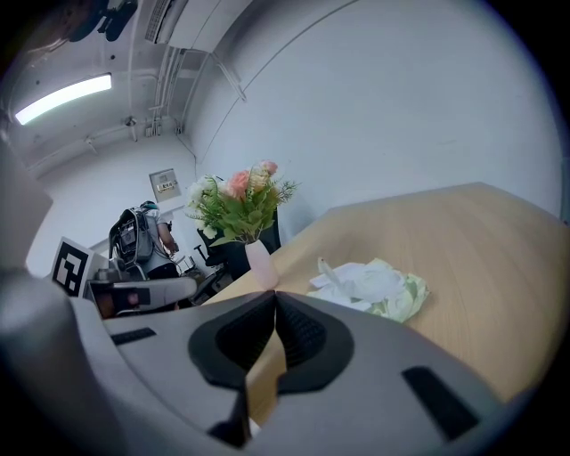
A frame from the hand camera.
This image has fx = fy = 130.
Q: Next, the distance between the spot at (x=199, y=260) and the pack seen at (x=392, y=298). (Unit: centimetres)
A: Roughly 283.8 cm.
Q: I'd like the distance from the camera to the spot at (x=199, y=260). (Unit: centimetres)
A: I'd say 233.7 cm.
Q: how far away is the spot at (x=331, y=223) from the camera in this shot
(Unit: centimetres)
A: Somewhere near 61.8 cm.
Q: Report the depth value at the spot at (x=195, y=180). (Unit: centimetres)
A: 237.4 cm.
Q: From the spot at (x=201, y=196), how far is the spot at (x=331, y=223)? (Unit: centimetres)
A: It comes to 55.0 cm.
Q: Compared with the spot at (x=201, y=196), is the pack seen at (x=392, y=298) farther from the camera? Yes or no?
A: no
